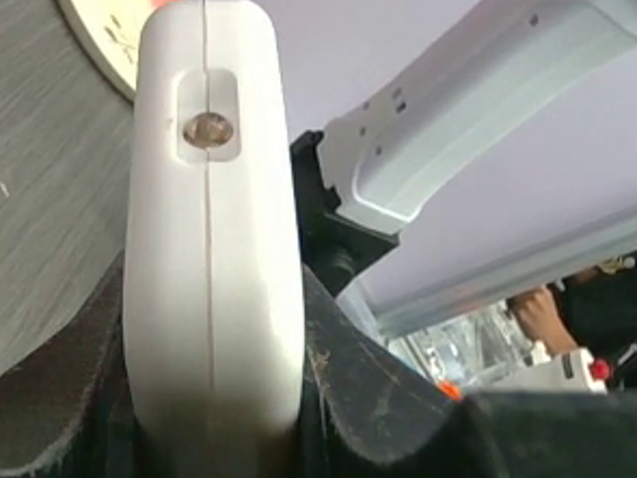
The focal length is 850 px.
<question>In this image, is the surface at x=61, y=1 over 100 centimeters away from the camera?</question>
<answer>no</answer>
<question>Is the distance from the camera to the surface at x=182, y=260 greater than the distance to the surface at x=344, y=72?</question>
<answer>no</answer>
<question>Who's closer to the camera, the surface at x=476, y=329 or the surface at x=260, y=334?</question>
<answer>surface at x=260, y=334</answer>
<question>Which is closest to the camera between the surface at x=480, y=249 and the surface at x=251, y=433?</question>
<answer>surface at x=251, y=433</answer>
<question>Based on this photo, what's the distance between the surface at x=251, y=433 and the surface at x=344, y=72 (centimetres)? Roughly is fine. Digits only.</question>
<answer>76</answer>
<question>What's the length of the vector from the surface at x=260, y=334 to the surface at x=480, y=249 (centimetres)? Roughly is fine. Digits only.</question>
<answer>83</answer>
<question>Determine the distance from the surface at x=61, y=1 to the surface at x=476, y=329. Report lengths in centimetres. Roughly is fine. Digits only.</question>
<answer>80</answer>
